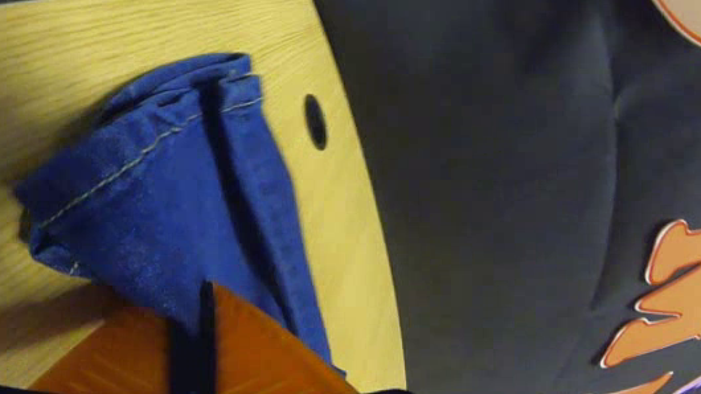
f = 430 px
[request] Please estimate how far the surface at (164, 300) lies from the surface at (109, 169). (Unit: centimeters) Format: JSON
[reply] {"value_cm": 5.3}
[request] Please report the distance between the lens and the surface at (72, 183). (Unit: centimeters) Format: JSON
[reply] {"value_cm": 10.4}
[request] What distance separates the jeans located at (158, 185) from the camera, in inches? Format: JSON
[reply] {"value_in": 5.3}
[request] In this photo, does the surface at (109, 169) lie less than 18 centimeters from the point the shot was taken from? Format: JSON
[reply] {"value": true}
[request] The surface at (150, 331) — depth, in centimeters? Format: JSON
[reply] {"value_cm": 11.1}
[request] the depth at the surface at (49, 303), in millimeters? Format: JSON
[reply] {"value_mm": 105}
